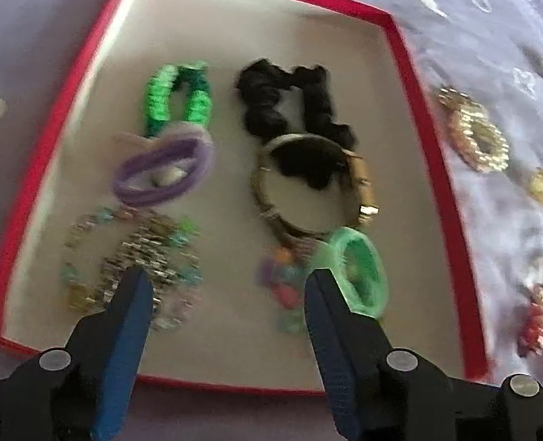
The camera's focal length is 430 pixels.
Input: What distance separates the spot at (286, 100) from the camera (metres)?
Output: 0.252 m
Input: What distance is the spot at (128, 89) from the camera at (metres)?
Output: 0.228 m
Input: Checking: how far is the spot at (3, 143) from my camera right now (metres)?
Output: 0.175 m
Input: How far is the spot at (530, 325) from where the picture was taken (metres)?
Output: 0.229 m
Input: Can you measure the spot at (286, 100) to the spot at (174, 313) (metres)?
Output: 0.145 m
